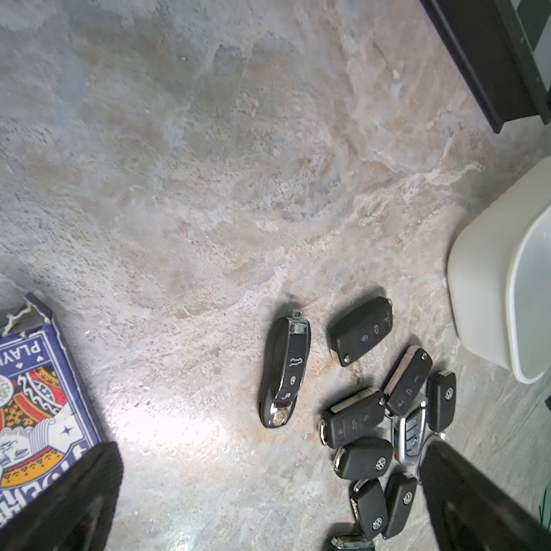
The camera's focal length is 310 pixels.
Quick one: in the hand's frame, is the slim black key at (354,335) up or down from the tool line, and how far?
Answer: Down: 5.7 cm.
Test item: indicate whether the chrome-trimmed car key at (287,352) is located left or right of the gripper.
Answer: Right.
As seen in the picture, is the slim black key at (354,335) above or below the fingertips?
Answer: Above.
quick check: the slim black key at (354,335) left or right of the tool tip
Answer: Right.
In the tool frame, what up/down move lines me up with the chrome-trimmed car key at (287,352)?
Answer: Down: 4.7 cm.
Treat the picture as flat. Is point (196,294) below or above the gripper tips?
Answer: Above.
